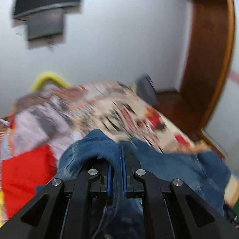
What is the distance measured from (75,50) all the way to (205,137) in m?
1.675

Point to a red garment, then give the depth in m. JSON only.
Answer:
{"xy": [26, 172], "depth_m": 0.246}

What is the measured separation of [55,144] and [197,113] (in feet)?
6.284

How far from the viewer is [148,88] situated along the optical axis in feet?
4.826

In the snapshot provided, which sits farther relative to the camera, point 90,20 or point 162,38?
point 162,38

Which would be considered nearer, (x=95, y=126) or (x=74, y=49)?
(x=95, y=126)

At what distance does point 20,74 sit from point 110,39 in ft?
3.438

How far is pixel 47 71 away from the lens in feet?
3.295

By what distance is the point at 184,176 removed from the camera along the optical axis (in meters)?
0.299

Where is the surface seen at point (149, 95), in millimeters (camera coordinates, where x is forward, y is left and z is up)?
(1468, -390, 298)

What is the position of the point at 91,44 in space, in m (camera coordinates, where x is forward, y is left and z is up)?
(1.053, 0.286, 0.793)

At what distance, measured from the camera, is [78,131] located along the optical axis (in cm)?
46.3

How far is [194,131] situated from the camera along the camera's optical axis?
126.5 centimetres

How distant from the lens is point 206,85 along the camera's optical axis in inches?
56.44

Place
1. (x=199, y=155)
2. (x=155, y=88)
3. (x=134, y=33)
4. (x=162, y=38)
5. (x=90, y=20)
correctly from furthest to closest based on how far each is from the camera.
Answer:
(x=155, y=88) → (x=162, y=38) → (x=134, y=33) → (x=90, y=20) → (x=199, y=155)

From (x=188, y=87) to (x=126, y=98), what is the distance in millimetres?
1702

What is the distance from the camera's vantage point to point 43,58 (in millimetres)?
905

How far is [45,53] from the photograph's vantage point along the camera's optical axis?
88.8 centimetres
